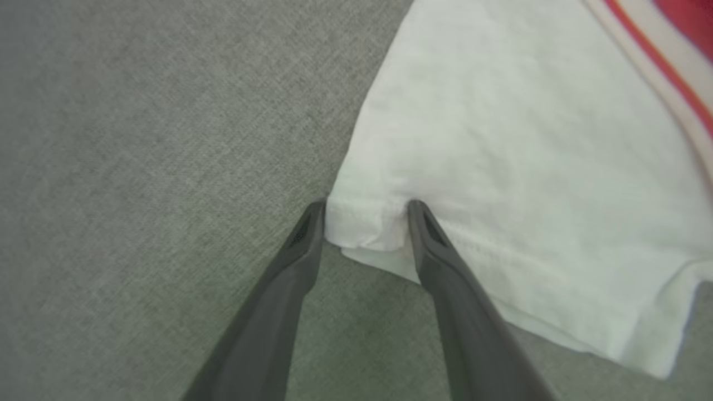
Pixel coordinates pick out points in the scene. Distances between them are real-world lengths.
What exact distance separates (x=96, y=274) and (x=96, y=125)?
53 millimetres

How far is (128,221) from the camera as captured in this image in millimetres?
95

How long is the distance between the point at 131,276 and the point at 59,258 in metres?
0.025

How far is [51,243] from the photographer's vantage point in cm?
9.1

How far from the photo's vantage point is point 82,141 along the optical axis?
93 mm

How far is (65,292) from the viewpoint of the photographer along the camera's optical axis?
91 millimetres

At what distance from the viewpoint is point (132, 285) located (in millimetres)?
95

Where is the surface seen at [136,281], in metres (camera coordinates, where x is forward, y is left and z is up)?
(0.095, 0.079, -0.033)

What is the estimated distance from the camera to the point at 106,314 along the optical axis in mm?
93

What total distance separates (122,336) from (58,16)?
0.117m

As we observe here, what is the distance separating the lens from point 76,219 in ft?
0.305

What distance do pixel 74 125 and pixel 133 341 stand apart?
0.264ft

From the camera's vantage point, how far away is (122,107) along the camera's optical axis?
0.094 m

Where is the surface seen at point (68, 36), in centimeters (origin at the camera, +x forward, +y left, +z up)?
(9.0, 10.2, 5.5)

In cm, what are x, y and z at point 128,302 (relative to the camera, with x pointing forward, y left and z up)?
(9.5, 8.2, -4.0)

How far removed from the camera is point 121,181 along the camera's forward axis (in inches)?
3.69

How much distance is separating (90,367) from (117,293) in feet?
0.097

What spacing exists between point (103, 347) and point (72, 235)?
0.137 feet
